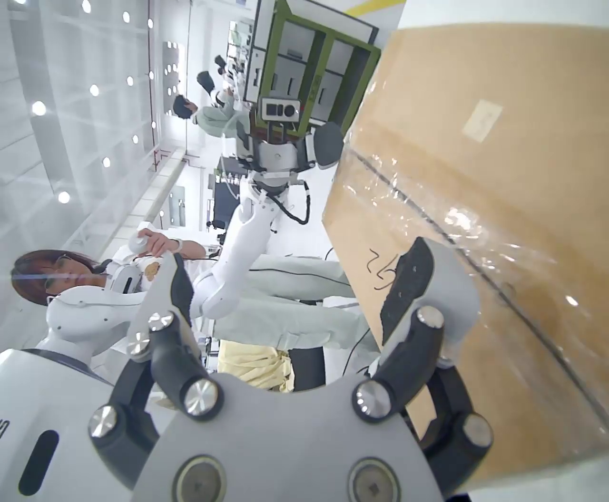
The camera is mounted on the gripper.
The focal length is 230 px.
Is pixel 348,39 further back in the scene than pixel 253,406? yes
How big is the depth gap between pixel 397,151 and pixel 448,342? about 13.4 cm
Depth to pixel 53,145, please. about 364.6 cm
